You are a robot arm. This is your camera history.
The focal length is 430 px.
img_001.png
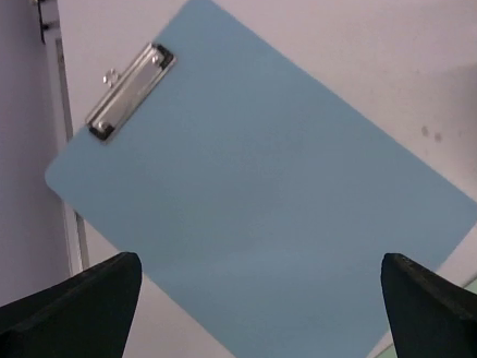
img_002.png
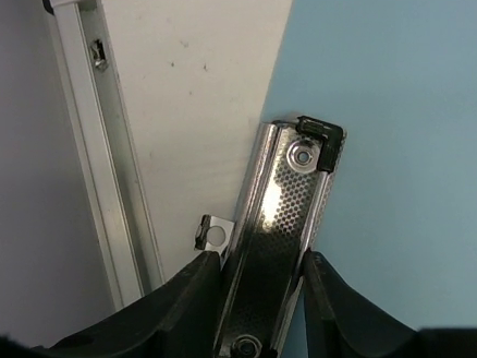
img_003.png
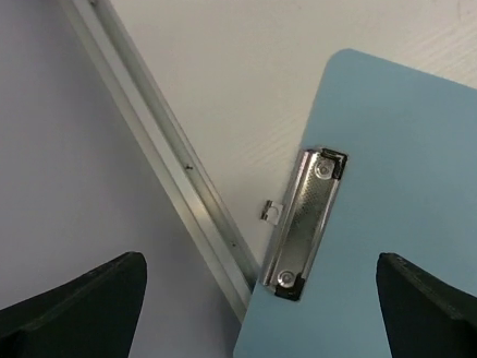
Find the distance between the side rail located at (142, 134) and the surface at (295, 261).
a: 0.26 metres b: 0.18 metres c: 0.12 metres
c
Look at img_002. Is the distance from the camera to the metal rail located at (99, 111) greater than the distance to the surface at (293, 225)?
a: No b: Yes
b
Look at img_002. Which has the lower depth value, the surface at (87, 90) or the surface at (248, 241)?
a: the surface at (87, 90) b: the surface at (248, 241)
b
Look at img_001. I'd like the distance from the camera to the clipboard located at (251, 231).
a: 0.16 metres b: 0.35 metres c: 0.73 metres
b
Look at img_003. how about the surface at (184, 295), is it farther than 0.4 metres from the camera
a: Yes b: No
b
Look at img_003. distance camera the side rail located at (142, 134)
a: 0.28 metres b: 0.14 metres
a
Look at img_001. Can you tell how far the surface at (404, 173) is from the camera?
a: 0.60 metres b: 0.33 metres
b
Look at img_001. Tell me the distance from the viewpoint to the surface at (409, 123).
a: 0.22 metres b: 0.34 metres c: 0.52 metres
b
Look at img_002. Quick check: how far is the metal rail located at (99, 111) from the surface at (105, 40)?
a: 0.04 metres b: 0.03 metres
b
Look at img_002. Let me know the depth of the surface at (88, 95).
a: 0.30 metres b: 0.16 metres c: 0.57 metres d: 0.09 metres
b
